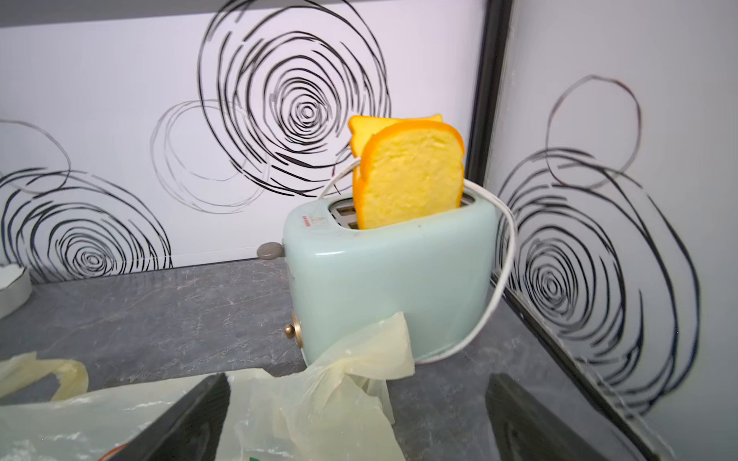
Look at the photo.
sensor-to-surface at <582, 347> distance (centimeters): 35.0
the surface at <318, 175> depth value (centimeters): 52.2
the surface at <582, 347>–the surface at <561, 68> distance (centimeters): 32.7
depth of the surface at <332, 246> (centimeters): 22.7
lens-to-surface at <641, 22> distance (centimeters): 25.7
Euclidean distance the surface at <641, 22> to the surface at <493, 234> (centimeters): 21.9
